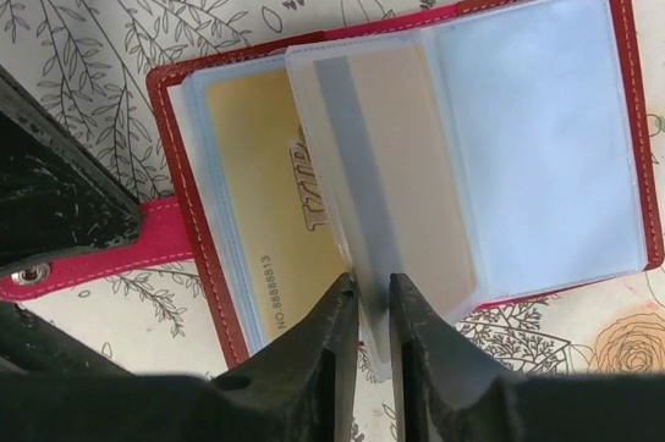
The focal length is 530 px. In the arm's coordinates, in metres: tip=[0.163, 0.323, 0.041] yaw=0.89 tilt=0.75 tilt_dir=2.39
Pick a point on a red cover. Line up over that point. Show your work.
Red cover: pixel (168, 75)
Going straight down, the gripper lands at: (368, 260)
Error right in the image ≈ -0.064 m
Error up in the image ≈ 0.063 m
Image right, in the arm's axes = (cos(yaw), sin(yaw)) = (cos(0.89), sin(0.89)) = (0.629, 0.777)
Image up, in the arm's axes = (-sin(yaw), cos(yaw)) = (-0.777, 0.629)
Move = error right × image right + error up × image up = -0.064 × (0.629, 0.777) + 0.063 × (-0.777, 0.629) = (-0.089, -0.010) m
Goal = tip + move = (0.163, 0.323) + (-0.089, -0.010) = (0.074, 0.313) m
Distance to move = √((-0.089)² + (-0.010)²) = 0.090 m
Lined up before the move (within 0.02 m)? 0.090 ≥ 0.02, so no
